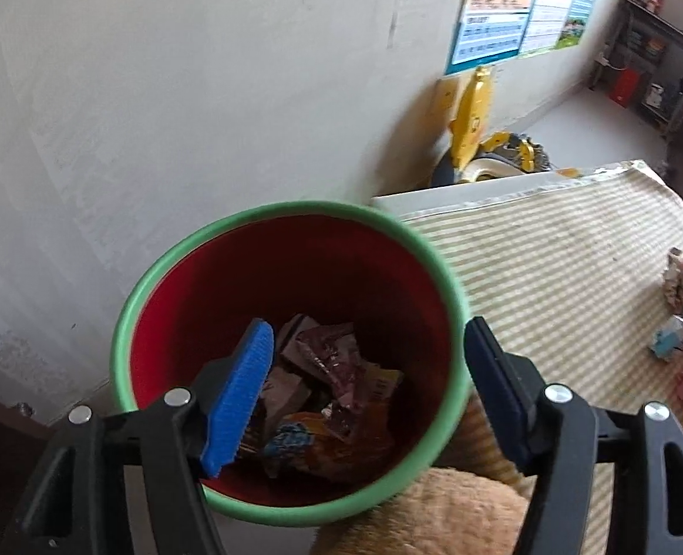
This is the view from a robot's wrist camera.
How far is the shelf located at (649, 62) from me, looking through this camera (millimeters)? About 1419mm.
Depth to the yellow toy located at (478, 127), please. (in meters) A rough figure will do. Approximately 0.72m.
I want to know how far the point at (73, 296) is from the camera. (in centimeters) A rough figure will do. It's about 40cm away.
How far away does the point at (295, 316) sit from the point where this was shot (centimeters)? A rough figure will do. The camera is 40cm from the point at (295, 316).
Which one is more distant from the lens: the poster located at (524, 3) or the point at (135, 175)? The poster located at (524, 3) sits farther back.
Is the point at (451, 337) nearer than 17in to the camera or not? yes
